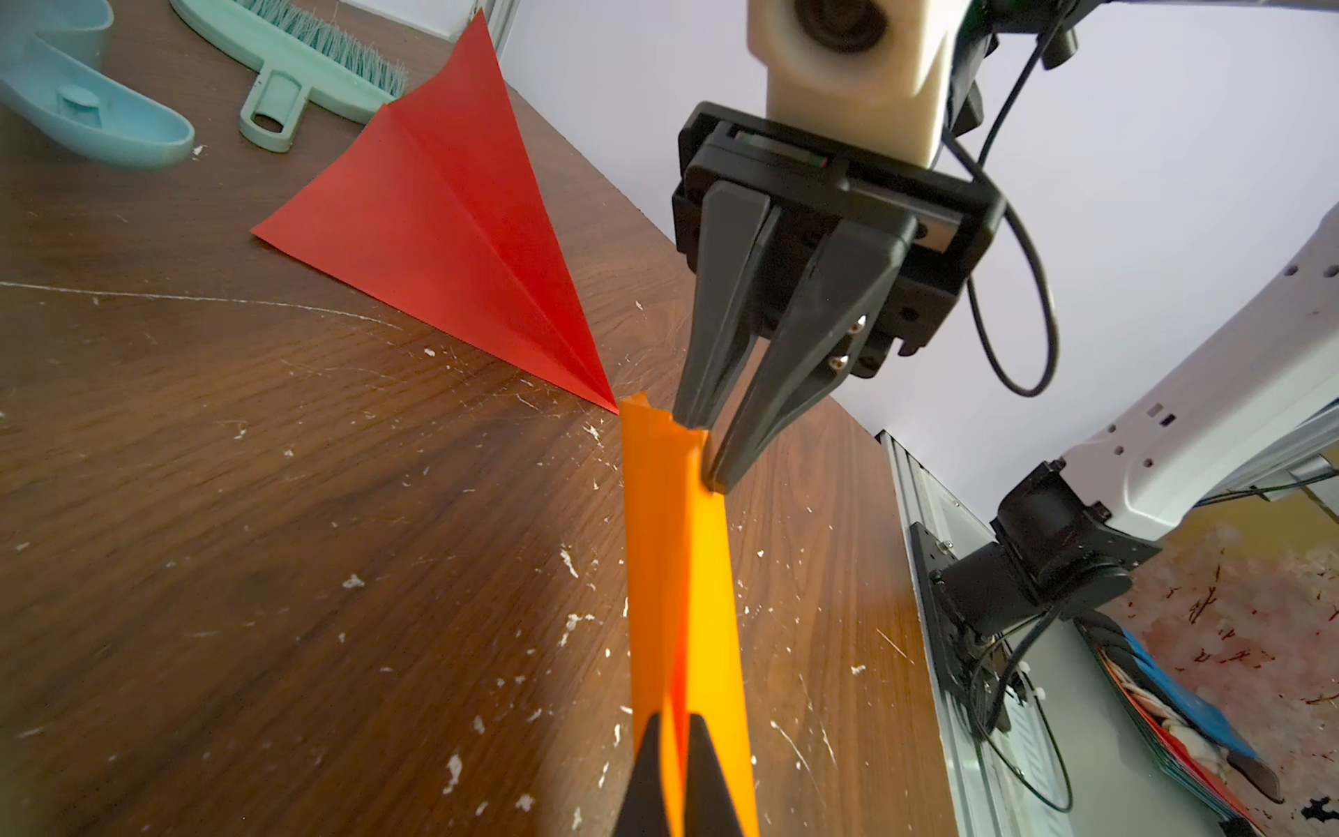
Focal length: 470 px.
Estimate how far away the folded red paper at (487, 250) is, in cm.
30.1
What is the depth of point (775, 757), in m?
0.212
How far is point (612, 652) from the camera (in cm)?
19.3
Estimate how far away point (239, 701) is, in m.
0.121
